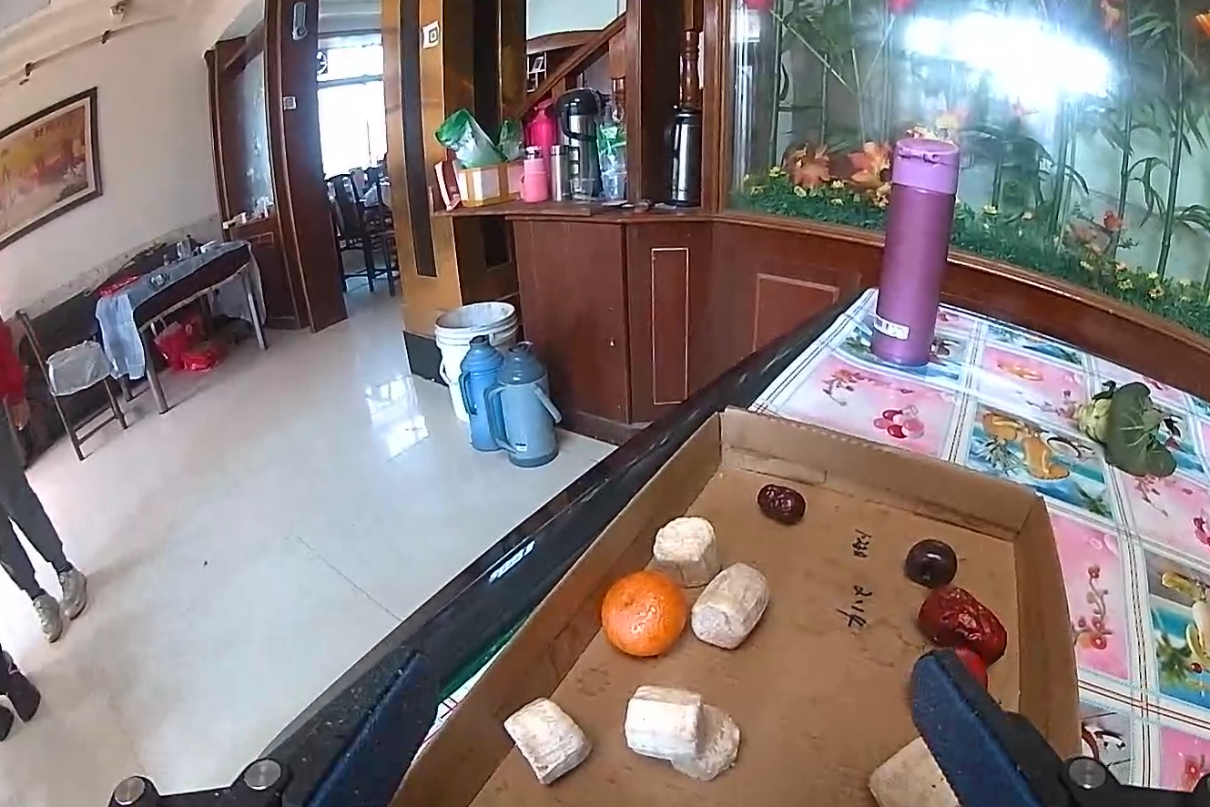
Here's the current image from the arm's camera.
To reach the purple flask seen at (923, 167) from the image centre, should the gripper move towards or away from the image's left edge? Answer: away from
Would pushing the pale chunk seen at (731, 607) to the right, as seen from the camera, move it toward the purple flask seen at (923, 167)? Answer: yes
If someone assumed the purple flask seen at (923, 167) was exactly as large as the pale chunk seen at (731, 607), would they overestimate or underestimate the size of the purple flask seen at (923, 167)? Answer: underestimate
